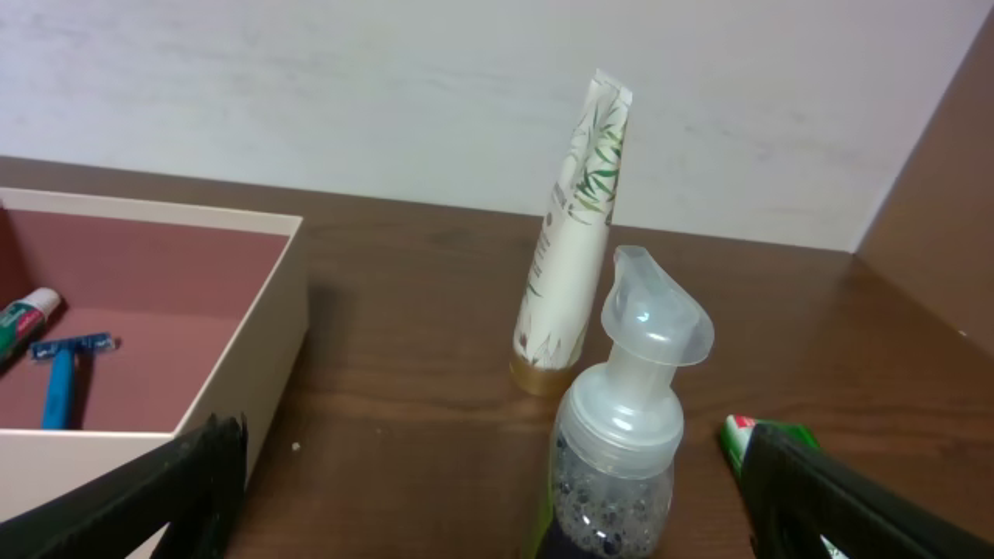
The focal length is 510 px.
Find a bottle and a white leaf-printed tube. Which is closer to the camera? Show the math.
Bottle: at (618, 418), depth ≈ 16.6 cm
White leaf-printed tube: at (564, 272), depth ≈ 30.3 cm
Compare the depths: 16.6 < 30.3
Closer: bottle
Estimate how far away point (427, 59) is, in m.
0.53
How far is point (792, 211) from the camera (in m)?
0.64
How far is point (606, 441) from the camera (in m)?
0.17
